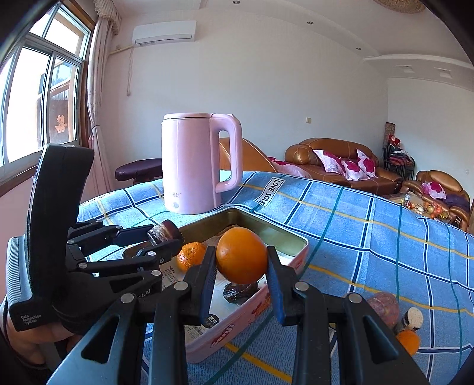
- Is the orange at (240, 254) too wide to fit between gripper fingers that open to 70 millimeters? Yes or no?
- No
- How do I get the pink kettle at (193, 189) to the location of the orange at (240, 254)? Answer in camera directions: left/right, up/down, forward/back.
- Right by 97 millimeters, down by 60 millimeters, back by 269 millimeters
